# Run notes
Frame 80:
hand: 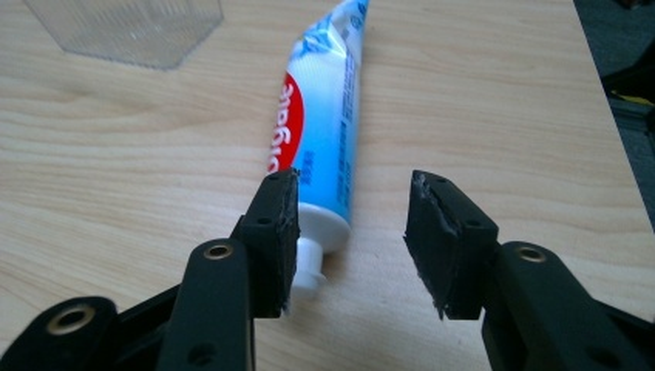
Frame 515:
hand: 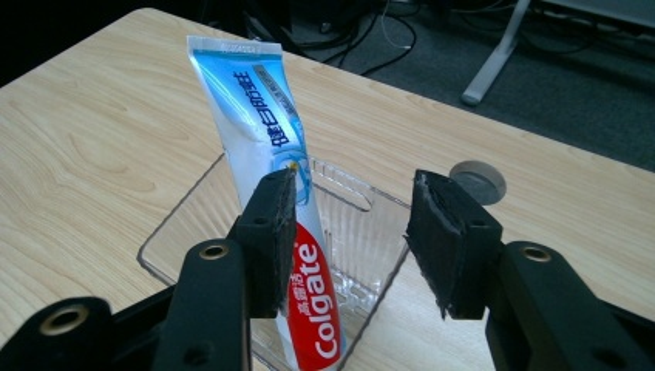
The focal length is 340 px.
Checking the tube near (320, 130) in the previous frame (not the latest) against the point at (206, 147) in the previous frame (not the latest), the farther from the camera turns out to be the point at (206, 147) in the previous frame (not the latest).
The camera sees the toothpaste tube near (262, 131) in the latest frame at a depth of 6.1 inches.
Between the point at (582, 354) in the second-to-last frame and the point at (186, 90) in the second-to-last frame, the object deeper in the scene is the point at (186, 90) in the second-to-last frame.
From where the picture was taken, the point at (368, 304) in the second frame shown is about 9.4 inches away.
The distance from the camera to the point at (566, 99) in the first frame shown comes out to 8.2 inches.
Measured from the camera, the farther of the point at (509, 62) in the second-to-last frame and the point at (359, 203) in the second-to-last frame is the point at (509, 62) in the second-to-last frame.
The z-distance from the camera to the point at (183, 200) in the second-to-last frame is 6.7 inches.
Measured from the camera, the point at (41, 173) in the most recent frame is 13.0 inches away.
